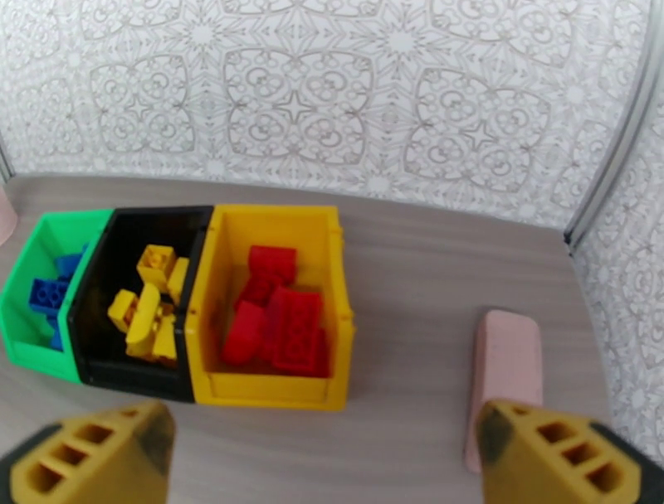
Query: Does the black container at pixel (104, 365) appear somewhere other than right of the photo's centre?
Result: Yes
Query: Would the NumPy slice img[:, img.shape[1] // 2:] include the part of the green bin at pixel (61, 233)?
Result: No
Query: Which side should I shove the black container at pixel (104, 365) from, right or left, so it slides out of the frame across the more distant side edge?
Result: Left
